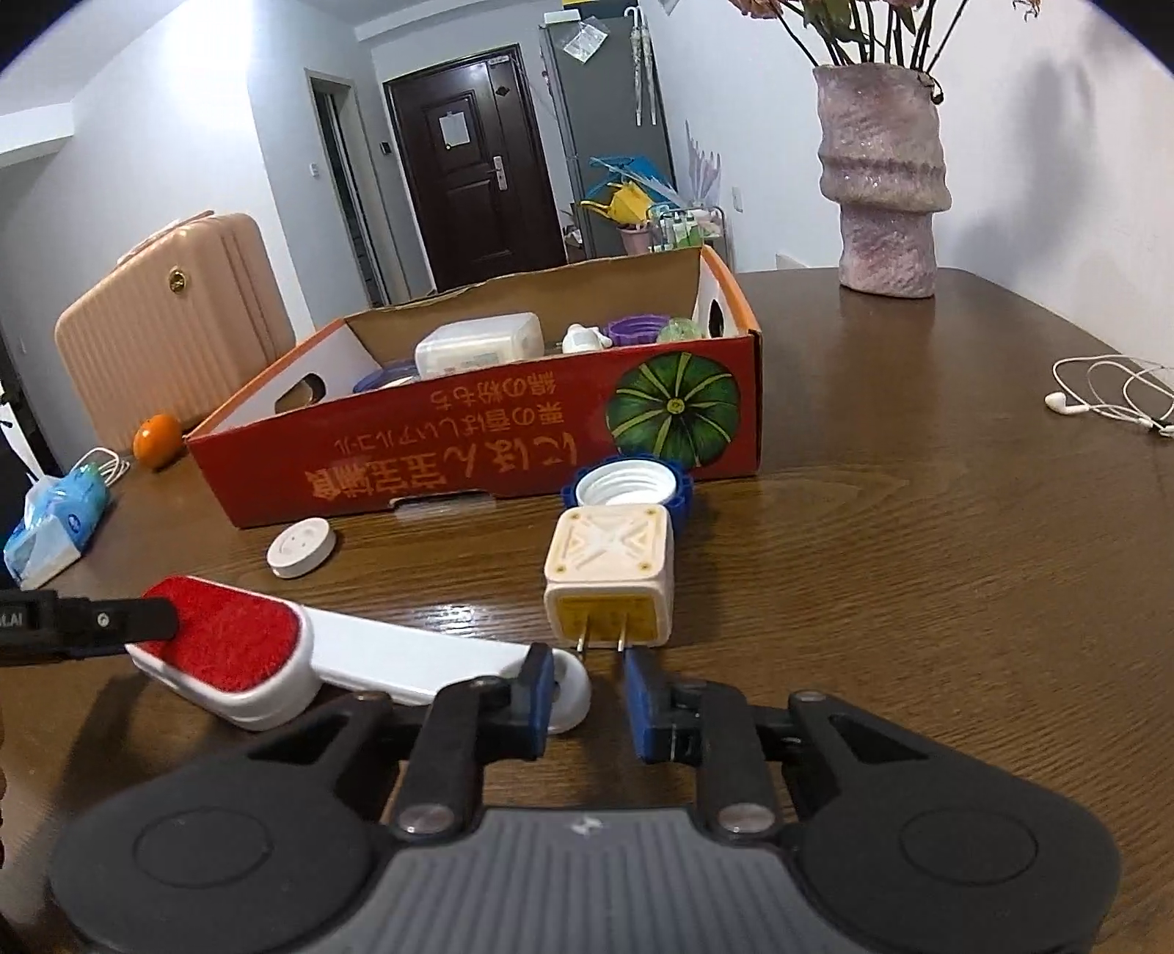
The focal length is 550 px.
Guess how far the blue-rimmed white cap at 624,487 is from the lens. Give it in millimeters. 227 millimeters
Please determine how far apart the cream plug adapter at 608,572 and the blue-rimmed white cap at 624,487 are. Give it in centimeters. 6.4 centimeters
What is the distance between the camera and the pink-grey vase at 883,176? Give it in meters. 0.370 meters
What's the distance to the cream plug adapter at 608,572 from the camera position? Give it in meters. 0.172 meters
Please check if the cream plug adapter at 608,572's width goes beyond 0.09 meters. no
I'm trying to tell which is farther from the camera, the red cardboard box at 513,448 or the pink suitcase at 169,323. the pink suitcase
